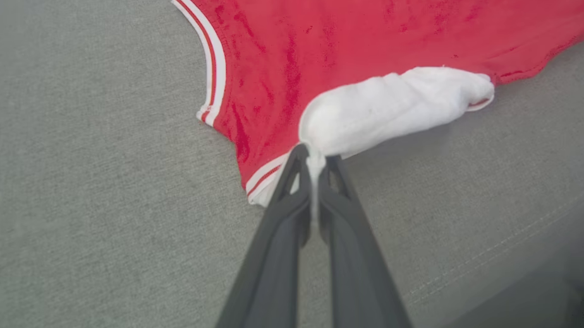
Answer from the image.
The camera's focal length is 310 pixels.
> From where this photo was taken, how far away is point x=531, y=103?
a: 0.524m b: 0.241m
b
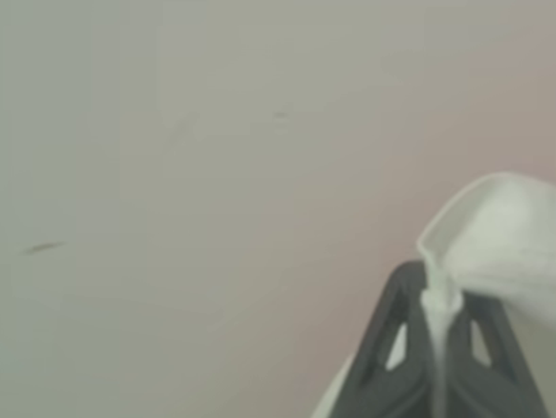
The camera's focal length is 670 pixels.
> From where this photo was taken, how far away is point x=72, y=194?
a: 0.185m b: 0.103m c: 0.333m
c
